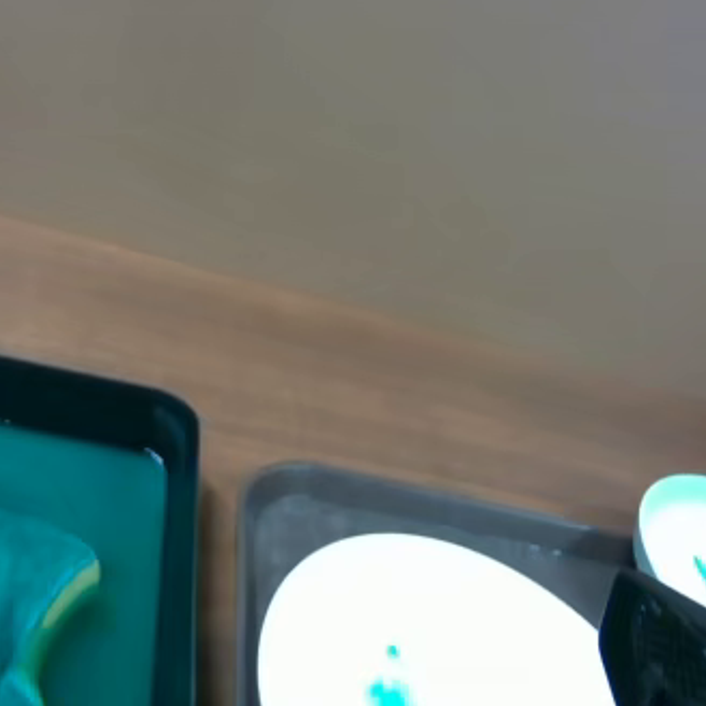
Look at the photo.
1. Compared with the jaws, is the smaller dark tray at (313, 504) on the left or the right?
right
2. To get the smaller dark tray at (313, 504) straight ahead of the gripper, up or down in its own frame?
down
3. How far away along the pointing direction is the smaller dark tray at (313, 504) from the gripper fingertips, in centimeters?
24.0
